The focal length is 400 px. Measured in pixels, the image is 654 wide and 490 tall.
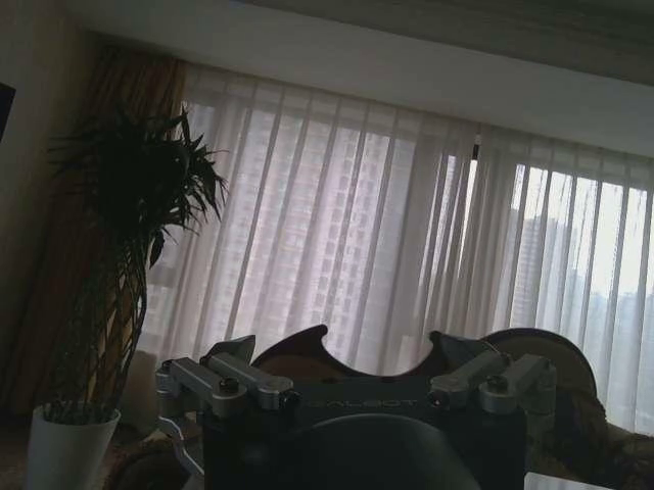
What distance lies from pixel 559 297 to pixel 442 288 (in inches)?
30.35

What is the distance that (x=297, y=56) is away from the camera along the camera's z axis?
2151 mm

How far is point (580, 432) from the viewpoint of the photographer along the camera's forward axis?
1.580 m

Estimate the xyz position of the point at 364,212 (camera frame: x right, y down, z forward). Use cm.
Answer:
(22.9, -23.5, 257.8)

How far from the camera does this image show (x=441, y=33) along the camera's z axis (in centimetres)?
176.7

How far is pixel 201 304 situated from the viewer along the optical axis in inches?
98.03

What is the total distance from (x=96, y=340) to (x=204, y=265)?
82.8 cm

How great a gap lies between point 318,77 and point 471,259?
4.846 feet

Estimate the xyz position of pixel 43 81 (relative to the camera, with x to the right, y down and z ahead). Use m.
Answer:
(-1.491, -0.882, 2.092)

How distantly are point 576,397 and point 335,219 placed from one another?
156.2cm

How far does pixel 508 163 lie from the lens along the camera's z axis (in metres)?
2.689

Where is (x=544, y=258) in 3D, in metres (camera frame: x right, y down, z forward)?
(1.409, 0.060, 2.618)

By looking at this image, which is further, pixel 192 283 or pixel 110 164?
pixel 192 283

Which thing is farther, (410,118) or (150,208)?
(410,118)

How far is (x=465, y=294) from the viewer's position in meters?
2.557

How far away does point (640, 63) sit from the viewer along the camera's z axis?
5.820 ft

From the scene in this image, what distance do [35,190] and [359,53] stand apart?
190.3 cm

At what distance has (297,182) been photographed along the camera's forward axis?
258.4 cm

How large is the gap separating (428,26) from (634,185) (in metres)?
1.939

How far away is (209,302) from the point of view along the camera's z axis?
2.477m
